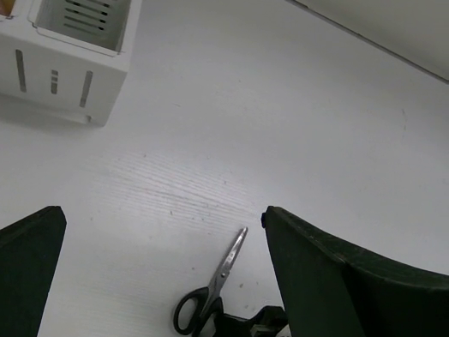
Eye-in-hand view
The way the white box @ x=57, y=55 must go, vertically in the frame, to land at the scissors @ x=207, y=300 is down.
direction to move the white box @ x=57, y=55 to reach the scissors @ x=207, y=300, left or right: right
